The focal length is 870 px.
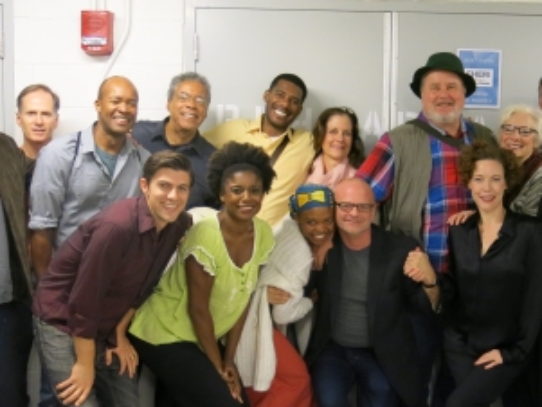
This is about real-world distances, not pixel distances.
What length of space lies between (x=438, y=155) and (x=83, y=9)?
198 centimetres

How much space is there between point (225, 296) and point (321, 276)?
1.73 feet

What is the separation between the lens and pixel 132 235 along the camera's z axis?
118 inches

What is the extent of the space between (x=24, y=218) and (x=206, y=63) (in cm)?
137

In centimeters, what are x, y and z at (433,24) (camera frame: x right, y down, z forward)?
(83, -92, 446)

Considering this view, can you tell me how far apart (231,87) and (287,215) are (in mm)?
855

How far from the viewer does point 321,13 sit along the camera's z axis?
4.47m

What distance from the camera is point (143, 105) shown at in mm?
4500

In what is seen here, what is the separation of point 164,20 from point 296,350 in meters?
1.82

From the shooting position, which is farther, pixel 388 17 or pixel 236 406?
pixel 388 17

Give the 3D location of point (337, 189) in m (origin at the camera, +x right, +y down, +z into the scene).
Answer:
(0.28, -0.06, 3.65)

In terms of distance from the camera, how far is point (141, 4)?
14.8ft

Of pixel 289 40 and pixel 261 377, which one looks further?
pixel 289 40

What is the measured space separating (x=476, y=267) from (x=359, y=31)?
1.57 metres

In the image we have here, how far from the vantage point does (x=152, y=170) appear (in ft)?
10.0

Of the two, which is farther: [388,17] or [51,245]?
[388,17]

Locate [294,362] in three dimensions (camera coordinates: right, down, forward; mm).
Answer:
(103, 696, 3800)

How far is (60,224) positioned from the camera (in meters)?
3.69

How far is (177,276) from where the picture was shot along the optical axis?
333cm

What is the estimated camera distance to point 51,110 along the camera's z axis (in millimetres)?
4078

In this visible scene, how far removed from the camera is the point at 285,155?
4065 mm
